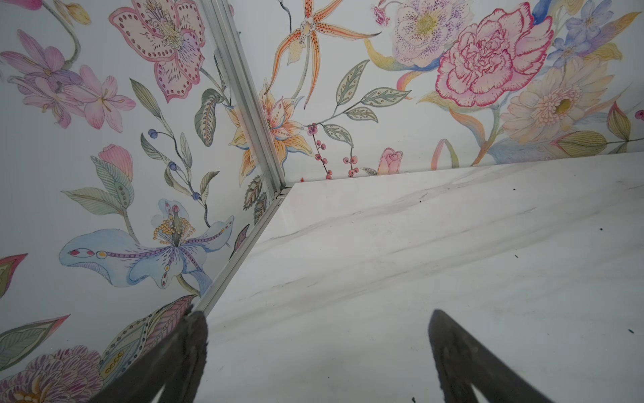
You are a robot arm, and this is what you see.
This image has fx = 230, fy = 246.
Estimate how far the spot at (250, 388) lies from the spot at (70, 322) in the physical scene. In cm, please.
19.6cm
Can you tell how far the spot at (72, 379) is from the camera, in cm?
22.6cm
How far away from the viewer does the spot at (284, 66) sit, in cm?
45.1cm
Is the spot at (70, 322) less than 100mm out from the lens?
no
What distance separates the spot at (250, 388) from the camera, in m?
0.199m
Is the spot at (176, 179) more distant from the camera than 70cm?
no
